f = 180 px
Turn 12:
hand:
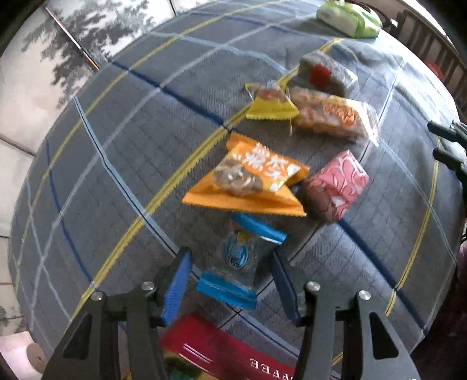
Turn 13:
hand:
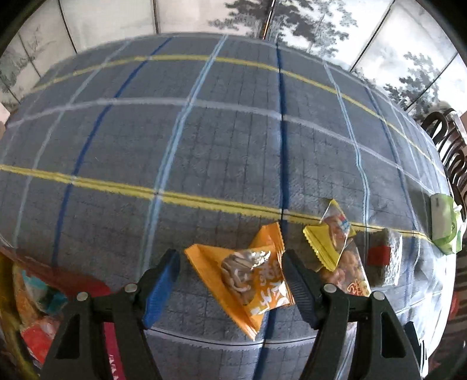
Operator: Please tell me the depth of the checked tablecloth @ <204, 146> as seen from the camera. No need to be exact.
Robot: The distance from the camera to the checked tablecloth @ <204, 146> is 16cm.
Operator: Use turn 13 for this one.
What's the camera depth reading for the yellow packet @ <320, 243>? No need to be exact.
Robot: The yellow packet @ <320, 243> has a depth from the camera of 12cm.
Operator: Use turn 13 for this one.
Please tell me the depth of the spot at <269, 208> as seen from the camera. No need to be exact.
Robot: The depth of the spot at <269, 208> is 14cm.
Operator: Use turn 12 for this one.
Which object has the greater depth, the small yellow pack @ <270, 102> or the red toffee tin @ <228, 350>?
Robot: Seen from the camera, of the small yellow pack @ <270, 102> and the red toffee tin @ <228, 350> the further one is the small yellow pack.
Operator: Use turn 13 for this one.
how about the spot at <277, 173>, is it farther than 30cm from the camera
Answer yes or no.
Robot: no
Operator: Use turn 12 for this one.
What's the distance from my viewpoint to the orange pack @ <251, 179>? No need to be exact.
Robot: Measured from the camera, the orange pack @ <251, 179> is 10cm away.
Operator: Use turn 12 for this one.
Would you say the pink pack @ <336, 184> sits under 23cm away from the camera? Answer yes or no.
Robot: yes
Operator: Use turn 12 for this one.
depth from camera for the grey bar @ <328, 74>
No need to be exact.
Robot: In camera coordinates, the grey bar @ <328, 74> has a depth of 13cm.
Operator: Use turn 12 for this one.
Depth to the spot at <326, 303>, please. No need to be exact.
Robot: The spot at <326, 303> appears at a camera distance of 6cm.
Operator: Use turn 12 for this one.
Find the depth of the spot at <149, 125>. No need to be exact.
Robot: The spot at <149, 125> lies at roughly 16cm from the camera.
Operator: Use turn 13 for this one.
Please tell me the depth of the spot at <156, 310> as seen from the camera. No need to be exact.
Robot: The spot at <156, 310> lies at roughly 7cm from the camera.
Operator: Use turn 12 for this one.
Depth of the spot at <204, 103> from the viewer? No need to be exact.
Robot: The scene depth at the spot at <204, 103> is 16cm.
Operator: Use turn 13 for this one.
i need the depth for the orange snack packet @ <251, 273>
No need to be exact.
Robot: The orange snack packet @ <251, 273> sits 9cm from the camera.
